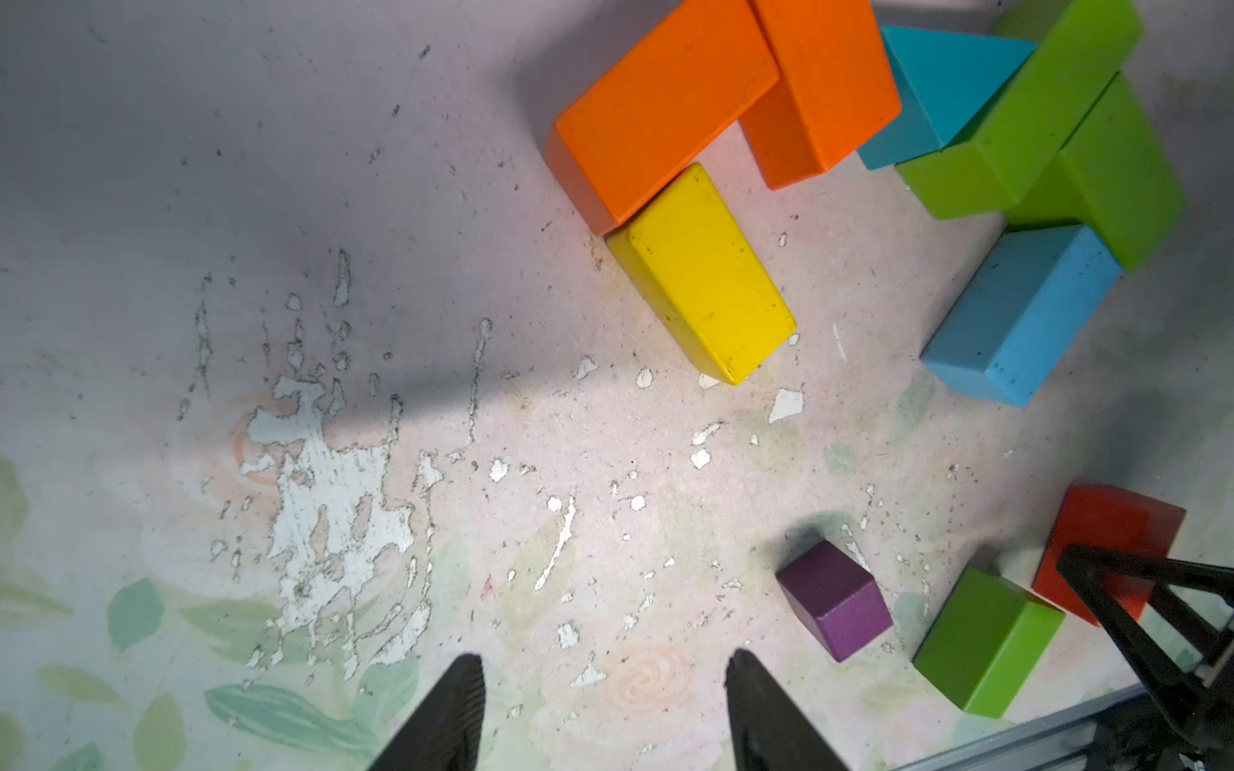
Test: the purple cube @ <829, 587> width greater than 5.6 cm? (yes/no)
no
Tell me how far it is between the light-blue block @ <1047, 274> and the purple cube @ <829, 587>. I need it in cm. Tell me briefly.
Approximately 13.7 cm.
